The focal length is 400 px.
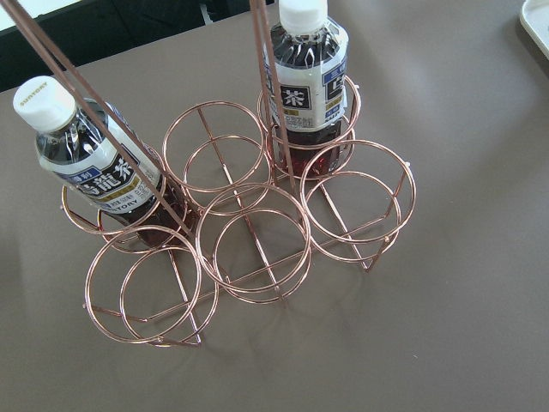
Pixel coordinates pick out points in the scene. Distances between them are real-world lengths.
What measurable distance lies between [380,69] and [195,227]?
0.289 m

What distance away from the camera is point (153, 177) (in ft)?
1.046

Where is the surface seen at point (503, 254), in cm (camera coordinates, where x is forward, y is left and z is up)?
(39.1, -22.5, -4.5)

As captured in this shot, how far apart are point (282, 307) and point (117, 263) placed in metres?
0.180

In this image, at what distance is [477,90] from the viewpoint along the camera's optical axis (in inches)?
18.13

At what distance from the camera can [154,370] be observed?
0.379 m

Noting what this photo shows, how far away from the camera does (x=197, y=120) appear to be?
1.574ft

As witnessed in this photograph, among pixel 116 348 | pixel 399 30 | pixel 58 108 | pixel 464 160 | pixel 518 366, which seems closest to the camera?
pixel 58 108

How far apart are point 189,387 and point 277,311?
0.352 ft

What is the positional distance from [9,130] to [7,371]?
0.942ft

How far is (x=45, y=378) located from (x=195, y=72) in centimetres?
37.8

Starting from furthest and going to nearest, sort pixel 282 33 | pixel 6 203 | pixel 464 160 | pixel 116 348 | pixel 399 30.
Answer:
1. pixel 399 30
2. pixel 6 203
3. pixel 464 160
4. pixel 116 348
5. pixel 282 33

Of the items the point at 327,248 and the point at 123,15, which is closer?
the point at 327,248

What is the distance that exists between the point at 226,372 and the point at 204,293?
78mm

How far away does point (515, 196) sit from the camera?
41.2 cm

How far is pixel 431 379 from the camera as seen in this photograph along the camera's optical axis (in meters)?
0.357

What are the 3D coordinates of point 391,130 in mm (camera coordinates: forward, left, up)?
(451, -132, 87)

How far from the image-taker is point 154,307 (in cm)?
40.1

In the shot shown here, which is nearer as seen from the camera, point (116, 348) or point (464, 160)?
point (116, 348)

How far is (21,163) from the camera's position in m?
0.477

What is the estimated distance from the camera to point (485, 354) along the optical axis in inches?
14.19

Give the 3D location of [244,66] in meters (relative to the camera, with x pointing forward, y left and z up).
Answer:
(0.502, 0.039, 0.178)

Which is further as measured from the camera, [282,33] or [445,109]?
[445,109]
